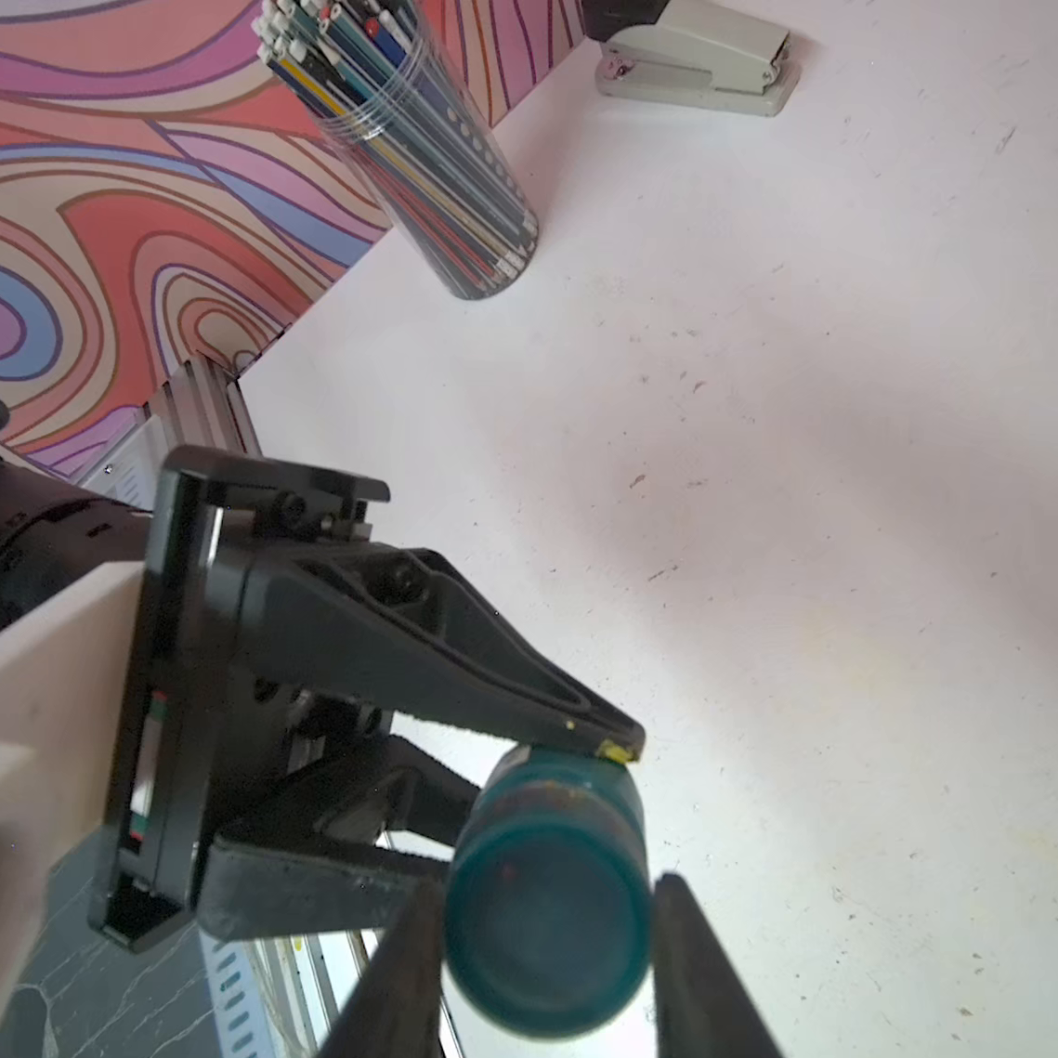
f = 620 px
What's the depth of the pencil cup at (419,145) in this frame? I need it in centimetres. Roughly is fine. About 37cm.
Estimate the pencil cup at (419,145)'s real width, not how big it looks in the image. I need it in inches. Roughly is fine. About 3in.
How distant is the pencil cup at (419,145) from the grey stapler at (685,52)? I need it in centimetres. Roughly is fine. About 19cm.
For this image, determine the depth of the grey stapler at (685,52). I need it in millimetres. About 403mm.
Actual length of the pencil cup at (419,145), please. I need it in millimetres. About 140mm.
